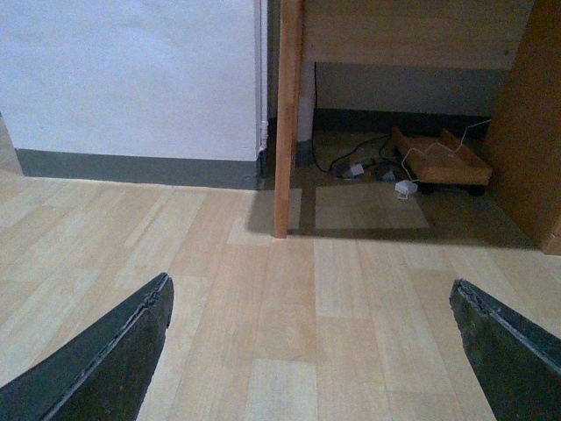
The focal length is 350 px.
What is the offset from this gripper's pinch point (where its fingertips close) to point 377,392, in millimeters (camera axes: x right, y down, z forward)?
(162, 290, 509)

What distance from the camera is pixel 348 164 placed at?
1409 mm

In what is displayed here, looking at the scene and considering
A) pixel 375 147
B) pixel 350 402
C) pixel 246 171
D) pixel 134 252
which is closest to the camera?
pixel 350 402

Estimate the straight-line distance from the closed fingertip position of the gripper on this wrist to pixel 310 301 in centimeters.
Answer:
72.6

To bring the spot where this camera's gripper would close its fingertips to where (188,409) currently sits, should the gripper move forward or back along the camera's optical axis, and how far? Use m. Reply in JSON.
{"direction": "forward", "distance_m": 0.478}

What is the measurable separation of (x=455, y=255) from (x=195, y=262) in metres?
0.707

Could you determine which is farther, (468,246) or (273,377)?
(468,246)

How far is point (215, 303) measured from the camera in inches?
31.07

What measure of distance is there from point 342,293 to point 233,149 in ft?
1.696

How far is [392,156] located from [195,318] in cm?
109.8

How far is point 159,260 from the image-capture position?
91.3 cm

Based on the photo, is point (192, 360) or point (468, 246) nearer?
point (192, 360)

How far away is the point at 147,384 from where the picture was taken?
8.7 centimetres

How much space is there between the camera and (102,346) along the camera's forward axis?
0.070 metres

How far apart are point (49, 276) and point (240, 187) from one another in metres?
0.576

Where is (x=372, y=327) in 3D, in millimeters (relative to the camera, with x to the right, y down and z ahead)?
(196, 237, 738)

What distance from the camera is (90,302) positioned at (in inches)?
30.66

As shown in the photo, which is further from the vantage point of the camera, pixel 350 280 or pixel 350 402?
pixel 350 280

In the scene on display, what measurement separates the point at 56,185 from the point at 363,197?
1.082 meters

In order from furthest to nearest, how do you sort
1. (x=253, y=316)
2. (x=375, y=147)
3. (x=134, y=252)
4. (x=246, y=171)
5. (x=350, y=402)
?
(x=375, y=147) → (x=246, y=171) → (x=134, y=252) → (x=253, y=316) → (x=350, y=402)

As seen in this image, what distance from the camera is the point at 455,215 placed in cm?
113.8

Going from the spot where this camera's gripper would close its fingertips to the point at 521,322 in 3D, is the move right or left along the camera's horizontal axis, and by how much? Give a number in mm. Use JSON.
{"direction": "right", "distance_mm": 46}

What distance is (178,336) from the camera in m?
0.710

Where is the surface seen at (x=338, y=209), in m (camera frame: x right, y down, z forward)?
(0.193, -0.021, 1.152)

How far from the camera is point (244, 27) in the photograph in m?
0.902

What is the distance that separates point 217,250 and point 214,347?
31.8cm

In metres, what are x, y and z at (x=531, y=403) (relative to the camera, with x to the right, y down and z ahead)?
(0.053, 0.040, 0.074)
